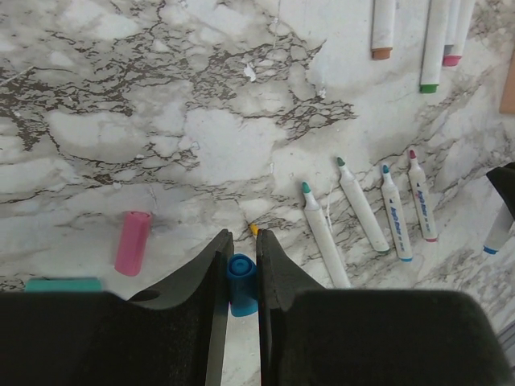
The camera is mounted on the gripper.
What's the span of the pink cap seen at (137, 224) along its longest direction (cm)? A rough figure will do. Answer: 3 cm.
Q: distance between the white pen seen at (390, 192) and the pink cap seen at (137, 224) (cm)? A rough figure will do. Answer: 20 cm.
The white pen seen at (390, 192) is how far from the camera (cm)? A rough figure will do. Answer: 26 cm.
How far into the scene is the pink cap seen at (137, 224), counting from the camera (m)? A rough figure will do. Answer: 0.15 m.
